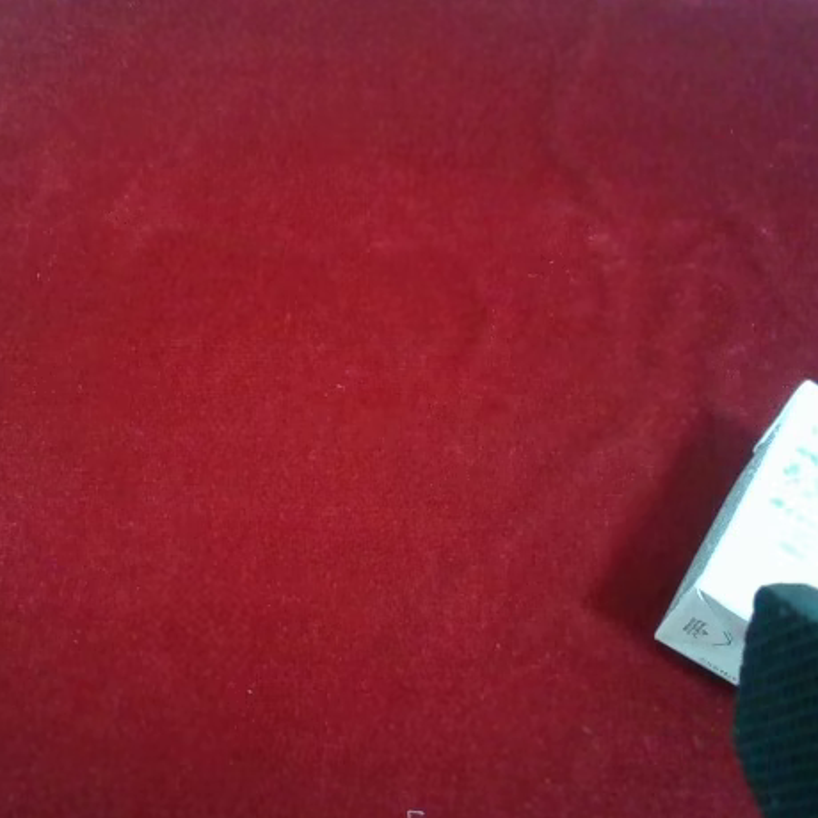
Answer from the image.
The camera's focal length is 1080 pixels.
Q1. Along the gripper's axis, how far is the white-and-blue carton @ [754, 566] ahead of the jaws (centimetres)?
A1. About 21.3 centimetres along the axis.

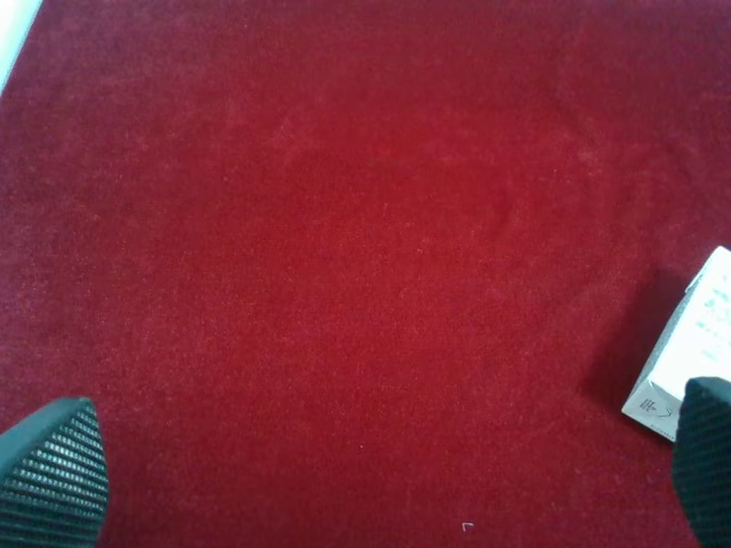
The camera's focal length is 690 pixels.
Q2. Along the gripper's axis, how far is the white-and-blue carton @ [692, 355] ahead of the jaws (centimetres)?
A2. About 21.8 centimetres along the axis.

